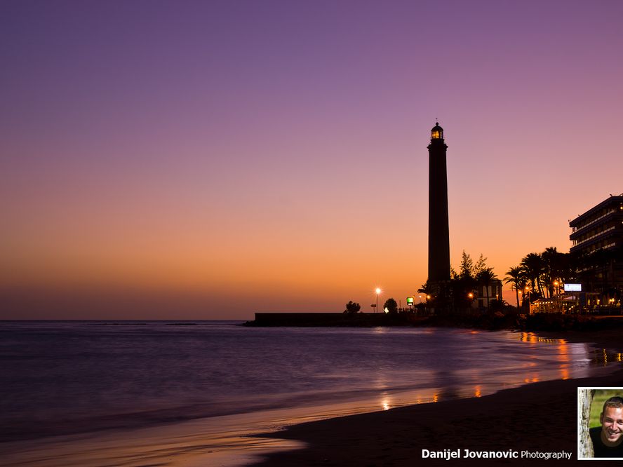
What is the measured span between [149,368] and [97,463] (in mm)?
32635

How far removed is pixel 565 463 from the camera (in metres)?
8.35

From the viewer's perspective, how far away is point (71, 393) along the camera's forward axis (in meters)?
28.1

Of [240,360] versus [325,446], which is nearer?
[325,446]

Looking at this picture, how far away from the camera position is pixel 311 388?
2797 centimetres

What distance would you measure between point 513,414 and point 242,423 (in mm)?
6578

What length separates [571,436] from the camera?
33.6ft

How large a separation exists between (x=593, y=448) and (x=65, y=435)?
1380 cm

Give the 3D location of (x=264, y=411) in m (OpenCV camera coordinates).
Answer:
(-1.51, 5.68, 19.78)

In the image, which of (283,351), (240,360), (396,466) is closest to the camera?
(396,466)

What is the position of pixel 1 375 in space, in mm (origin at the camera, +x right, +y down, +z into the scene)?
(-18624, 8552, 37100)

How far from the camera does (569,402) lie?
1463 cm

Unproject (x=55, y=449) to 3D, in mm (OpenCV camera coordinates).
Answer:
(-5355, 4536, 12932)

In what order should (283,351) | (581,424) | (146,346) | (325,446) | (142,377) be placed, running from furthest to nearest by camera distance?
(146,346), (283,351), (142,377), (325,446), (581,424)

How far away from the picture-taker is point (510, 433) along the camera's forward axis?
1081 cm

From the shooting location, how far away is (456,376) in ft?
98.1

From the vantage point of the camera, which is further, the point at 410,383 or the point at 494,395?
the point at 410,383

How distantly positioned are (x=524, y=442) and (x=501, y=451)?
0.96m

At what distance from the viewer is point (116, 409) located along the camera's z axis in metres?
21.7

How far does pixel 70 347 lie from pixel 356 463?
229ft

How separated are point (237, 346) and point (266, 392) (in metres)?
48.4

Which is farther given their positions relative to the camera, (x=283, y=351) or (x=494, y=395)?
(x=283, y=351)

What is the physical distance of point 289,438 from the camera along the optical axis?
11808mm
